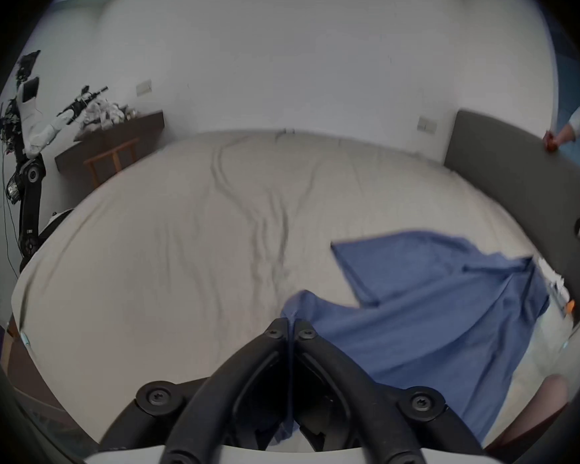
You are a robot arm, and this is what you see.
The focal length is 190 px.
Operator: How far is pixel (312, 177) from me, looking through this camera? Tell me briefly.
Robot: Its depth is about 554 mm.
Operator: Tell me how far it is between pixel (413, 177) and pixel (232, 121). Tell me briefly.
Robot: I get 1169 mm.
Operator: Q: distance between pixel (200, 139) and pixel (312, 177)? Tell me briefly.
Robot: Around 852 mm.
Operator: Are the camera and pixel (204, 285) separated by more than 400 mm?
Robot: Nope
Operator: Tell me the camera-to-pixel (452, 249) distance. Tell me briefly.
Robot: Somewhere near 319 mm.
